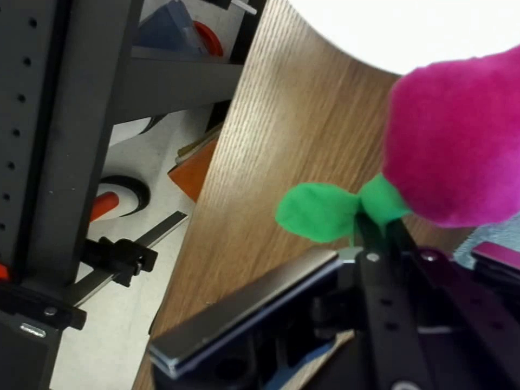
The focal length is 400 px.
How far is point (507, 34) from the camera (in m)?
0.22
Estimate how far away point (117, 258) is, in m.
0.37
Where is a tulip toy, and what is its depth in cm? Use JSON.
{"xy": [479, 129], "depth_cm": 12.0}
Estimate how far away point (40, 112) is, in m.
0.27
